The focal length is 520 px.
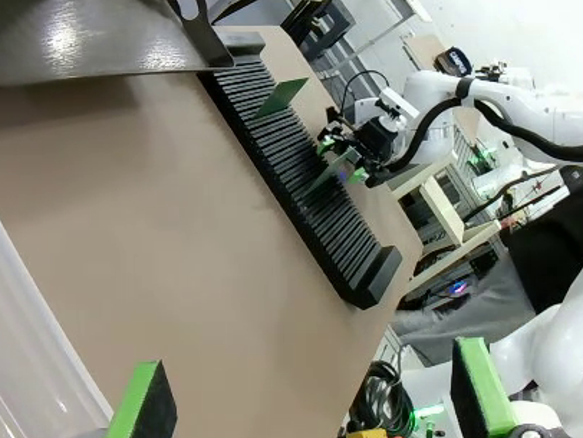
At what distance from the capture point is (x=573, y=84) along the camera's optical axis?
122.36 inches

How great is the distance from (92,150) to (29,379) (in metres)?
0.278

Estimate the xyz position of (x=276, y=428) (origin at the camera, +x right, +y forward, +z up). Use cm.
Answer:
(-1.7, 55.1, -23.4)

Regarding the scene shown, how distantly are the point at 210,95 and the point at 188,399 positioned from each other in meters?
0.466

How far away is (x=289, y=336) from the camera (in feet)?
2.128

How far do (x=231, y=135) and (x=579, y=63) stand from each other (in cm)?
320.4

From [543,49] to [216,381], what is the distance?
134.75 inches

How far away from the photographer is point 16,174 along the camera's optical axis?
1.428 feet

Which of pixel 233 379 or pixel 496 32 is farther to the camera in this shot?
pixel 496 32

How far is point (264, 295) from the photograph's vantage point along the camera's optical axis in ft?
2.134

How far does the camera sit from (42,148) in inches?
18.62

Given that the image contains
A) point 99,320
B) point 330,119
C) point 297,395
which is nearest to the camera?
point 99,320

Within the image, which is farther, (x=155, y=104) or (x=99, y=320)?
(x=155, y=104)

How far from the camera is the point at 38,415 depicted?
331 millimetres

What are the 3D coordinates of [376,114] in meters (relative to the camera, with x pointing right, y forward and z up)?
(0.157, 0.935, 0.193)

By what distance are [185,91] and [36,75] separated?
1.051 ft

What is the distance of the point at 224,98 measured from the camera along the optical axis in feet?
2.511

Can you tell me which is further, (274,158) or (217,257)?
(274,158)

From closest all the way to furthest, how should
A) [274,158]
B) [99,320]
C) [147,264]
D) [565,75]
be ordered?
1. [99,320]
2. [147,264]
3. [274,158]
4. [565,75]

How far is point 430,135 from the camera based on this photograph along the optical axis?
3.079 feet

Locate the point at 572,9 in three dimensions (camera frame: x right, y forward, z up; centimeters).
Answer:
(189.4, 296.4, 141.2)

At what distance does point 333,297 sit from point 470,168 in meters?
2.460

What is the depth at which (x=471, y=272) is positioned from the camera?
10.147ft
